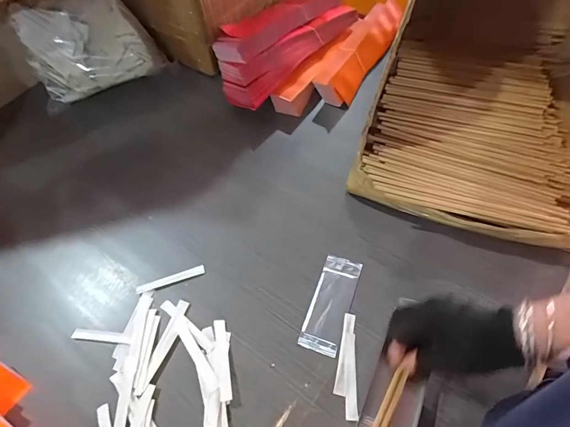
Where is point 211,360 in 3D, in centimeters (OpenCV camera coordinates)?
(-8.6, 17.3, 42.9)

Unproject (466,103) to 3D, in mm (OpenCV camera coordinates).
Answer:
(287, -174, 578)

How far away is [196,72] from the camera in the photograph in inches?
28.57

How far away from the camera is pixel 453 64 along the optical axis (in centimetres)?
61.7

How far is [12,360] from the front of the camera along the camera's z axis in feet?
1.470

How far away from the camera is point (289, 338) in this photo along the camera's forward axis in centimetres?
44.0

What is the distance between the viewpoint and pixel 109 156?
61.3 centimetres

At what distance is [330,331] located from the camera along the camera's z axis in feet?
1.449

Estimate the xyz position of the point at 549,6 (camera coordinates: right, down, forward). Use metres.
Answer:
(0.441, -0.345, 0.608)

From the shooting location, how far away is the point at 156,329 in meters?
0.458

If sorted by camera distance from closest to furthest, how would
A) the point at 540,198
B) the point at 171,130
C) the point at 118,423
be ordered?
the point at 118,423 < the point at 540,198 < the point at 171,130

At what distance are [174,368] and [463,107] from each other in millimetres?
558

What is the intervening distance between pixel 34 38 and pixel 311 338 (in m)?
0.659

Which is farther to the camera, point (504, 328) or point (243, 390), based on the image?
point (243, 390)

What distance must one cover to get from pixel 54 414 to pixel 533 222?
0.607m

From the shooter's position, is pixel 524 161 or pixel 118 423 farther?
pixel 524 161

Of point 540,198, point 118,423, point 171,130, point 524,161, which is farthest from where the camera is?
point 171,130

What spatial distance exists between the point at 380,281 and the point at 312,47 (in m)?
0.427

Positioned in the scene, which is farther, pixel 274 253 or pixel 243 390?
pixel 274 253

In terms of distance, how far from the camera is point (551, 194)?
0.477 meters

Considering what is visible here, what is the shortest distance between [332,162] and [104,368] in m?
0.418

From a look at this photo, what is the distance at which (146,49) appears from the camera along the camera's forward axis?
65.7 centimetres

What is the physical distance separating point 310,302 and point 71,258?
34.7 centimetres
